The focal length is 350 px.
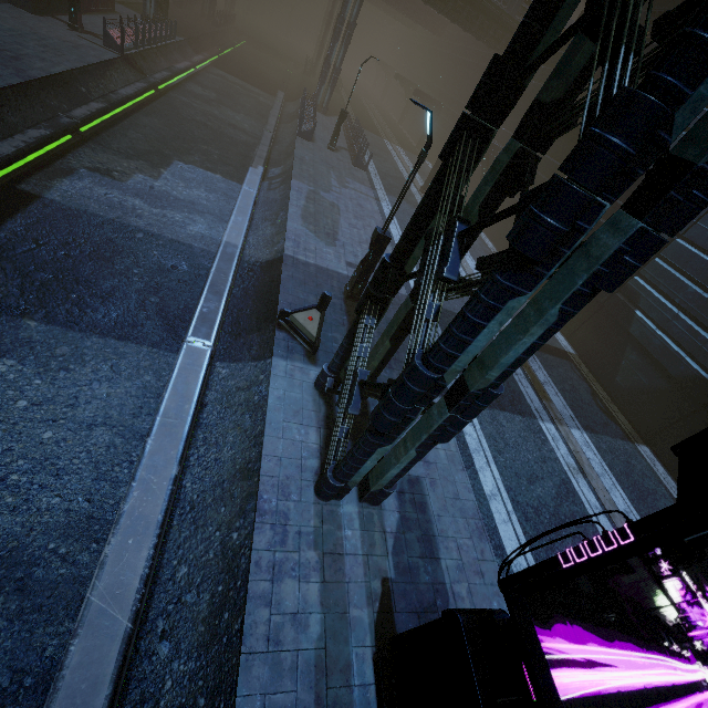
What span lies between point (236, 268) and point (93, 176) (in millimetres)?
6741

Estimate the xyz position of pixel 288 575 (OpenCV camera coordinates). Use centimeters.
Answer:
(-103, 346, 553)

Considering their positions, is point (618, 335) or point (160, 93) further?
point (160, 93)

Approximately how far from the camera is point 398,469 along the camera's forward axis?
19.9 feet

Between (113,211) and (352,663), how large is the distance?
13.7 metres

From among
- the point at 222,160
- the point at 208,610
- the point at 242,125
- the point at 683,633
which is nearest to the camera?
the point at 683,633

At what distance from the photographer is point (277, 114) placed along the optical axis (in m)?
26.5

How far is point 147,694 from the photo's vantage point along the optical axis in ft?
15.5

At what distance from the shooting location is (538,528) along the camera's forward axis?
8.41 metres

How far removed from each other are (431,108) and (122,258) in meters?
40.0

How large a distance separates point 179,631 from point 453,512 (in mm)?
5358

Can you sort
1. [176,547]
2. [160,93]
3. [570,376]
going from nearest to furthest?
1. [176,547]
2. [570,376]
3. [160,93]

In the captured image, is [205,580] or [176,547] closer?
[205,580]

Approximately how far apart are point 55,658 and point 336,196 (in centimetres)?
1873

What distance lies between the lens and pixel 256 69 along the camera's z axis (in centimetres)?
3947

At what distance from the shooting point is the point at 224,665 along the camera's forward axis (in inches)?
187

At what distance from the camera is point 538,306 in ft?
13.1

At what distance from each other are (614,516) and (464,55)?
1772 inches

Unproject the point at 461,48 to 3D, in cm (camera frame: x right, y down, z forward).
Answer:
(1155, -3275, 3791)

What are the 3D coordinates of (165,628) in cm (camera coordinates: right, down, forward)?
(-279, 406, 523)

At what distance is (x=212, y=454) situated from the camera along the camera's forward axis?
7270mm

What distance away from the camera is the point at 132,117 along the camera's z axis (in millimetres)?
17219

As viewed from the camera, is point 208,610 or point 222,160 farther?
point 222,160
